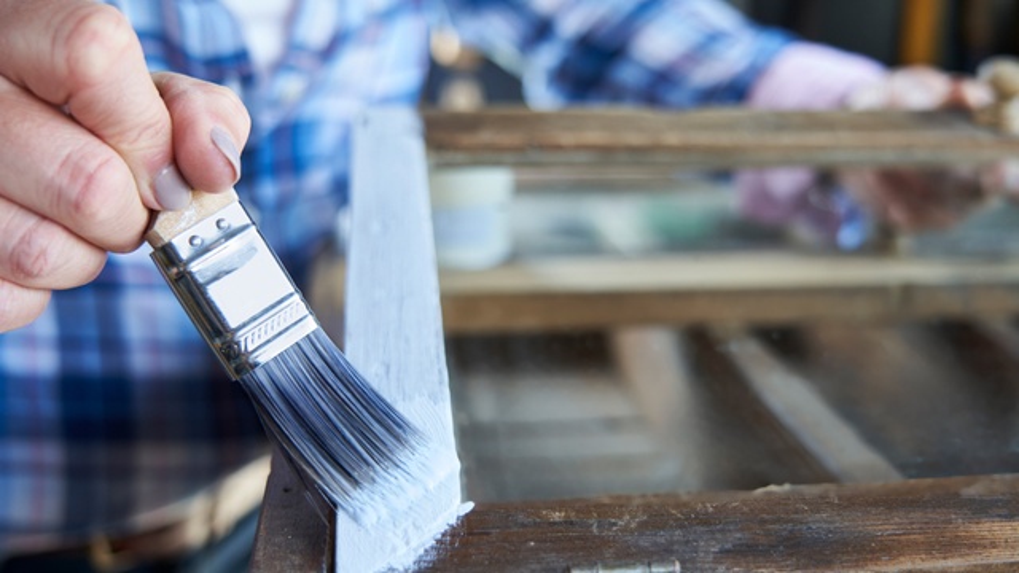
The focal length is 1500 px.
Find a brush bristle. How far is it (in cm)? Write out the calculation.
Location: (336, 427)
Opposite edges: (274, 358), (400, 495)
Apparent size = √((400 - 274)² + (495 - 358)²) = 186 px
Physical size ≈ 5.3 cm
Distance = focal length × physical size / apparent size = 1500 × 5.3 / 186 = 42.7 cm
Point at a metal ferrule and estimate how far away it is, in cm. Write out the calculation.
Location: (234, 290)
Opposite edges: (191, 228), (279, 352)
Apparent size = √((279 - 191)² + (352 - 228)²) = 152 px
Physical size ≈ 4.2 cm
Distance = focal length × physical size / apparent size = 1500 × 4.2 / 152 = 41.4 cm
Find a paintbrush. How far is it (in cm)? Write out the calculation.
Location: (285, 358)
Opposite edges: (177, 212), (390, 502)
Apparent size = √((390 - 177)² + (502 - 212)²) = 360 px
Physical size ≈ 10.1 cm
Distance = focal length × physical size / apparent size = 1500 × 10.1 / 360 = 42.1 cm
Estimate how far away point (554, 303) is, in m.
0.638
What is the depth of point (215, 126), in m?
0.410
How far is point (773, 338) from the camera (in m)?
0.601
